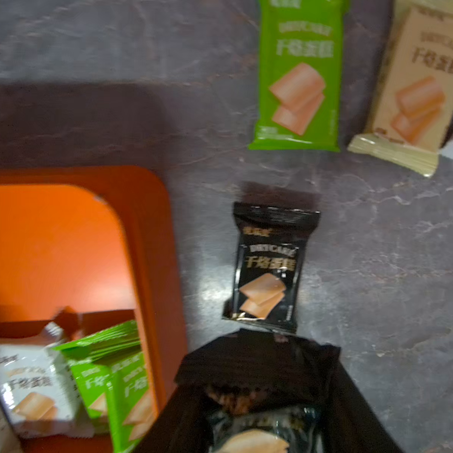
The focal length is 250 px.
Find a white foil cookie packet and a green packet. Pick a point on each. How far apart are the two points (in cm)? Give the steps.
White foil cookie packet: pixel (31, 376), depth ≈ 17.0 cm
Green packet: pixel (301, 40), depth ≈ 13.0 cm
Gap across the image ≈ 25.3 cm
Depth gap = 17.0 - 13.0 = 4.0 cm
Total distance = sqrt(gap across the image^2 + depth gap^2) = sqrt(25.3^2 + 4.0^2) = 25.6 cm
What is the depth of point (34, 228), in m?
0.159
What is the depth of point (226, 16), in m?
0.138
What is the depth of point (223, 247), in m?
0.172
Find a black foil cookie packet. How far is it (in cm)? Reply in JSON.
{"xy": [275, 230], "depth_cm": 15.5}
